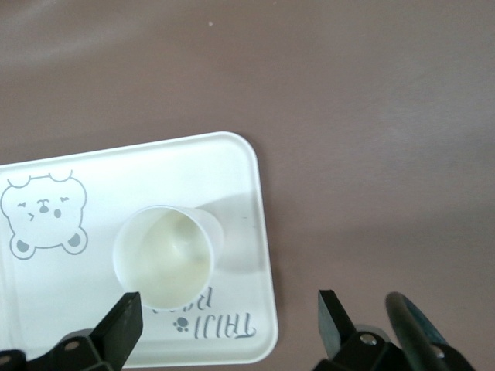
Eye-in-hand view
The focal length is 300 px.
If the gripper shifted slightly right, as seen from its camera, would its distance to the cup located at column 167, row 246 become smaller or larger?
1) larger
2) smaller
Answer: 1
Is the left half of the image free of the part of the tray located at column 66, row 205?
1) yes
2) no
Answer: 2
